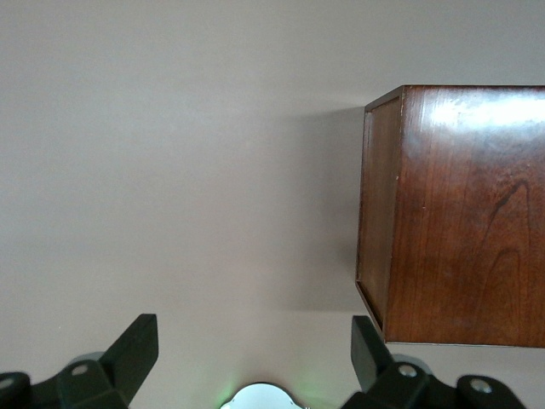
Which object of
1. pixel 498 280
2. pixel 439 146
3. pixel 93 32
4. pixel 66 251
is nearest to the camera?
pixel 439 146

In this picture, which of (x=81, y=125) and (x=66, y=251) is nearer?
(x=81, y=125)

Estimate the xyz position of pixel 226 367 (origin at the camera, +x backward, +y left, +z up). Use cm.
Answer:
(-70.9, 10.6, -34.4)

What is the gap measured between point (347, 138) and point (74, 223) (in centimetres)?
56.9

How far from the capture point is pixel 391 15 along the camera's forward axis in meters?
0.575

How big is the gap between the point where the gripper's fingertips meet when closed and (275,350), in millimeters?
584

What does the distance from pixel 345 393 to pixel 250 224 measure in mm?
422

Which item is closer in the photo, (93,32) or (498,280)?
(498,280)

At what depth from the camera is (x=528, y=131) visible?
399 mm

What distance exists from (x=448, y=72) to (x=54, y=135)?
2.455 feet

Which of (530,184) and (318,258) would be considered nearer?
(530,184)

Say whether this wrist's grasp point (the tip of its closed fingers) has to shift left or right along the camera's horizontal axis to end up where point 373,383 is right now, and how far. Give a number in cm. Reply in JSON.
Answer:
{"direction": "right", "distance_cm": 4.4}

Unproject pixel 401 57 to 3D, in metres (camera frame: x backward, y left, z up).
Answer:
(-0.586, -0.226, 0.269)

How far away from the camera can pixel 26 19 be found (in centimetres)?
60.1

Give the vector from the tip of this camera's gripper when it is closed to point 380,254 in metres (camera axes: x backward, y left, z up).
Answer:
(-0.322, -0.165, -0.006)

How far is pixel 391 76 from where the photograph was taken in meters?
0.592

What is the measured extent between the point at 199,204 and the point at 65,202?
275 millimetres

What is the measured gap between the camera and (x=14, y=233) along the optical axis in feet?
2.214

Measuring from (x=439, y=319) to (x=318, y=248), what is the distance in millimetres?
260

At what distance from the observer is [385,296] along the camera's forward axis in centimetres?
45.6

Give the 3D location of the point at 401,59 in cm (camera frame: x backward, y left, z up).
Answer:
(-58.7, -22.6, 26.7)

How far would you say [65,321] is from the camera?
0.706 m

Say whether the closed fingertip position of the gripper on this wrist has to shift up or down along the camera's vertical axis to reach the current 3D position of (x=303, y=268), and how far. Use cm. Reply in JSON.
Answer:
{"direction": "down", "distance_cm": 5.9}

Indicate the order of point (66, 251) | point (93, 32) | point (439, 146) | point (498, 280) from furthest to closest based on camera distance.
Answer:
point (66, 251), point (93, 32), point (498, 280), point (439, 146)

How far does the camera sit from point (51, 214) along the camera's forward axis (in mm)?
665

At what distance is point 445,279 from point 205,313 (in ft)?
1.532

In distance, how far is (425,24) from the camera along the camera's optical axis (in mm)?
575
